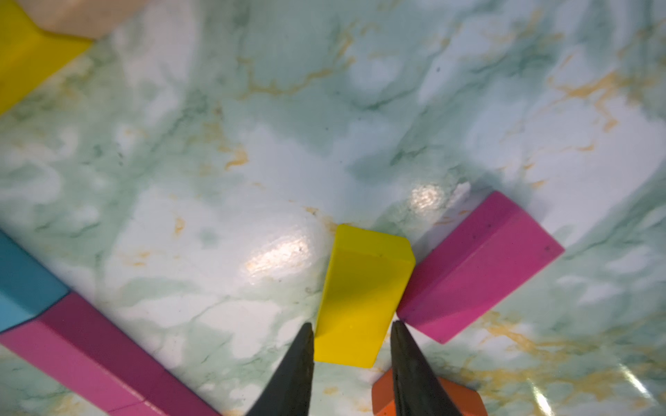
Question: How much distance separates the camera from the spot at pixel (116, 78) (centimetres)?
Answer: Around 7.2 centimetres.

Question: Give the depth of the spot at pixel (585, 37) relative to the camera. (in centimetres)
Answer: Roughly 7.0 centimetres from the viewpoint.

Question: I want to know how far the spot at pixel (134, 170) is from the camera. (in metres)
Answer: It's 0.084 metres away.

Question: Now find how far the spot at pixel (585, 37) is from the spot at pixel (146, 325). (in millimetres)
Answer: 205 millimetres

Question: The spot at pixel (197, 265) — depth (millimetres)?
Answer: 102 millimetres, roughly.

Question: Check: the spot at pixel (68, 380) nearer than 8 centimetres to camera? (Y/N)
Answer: N

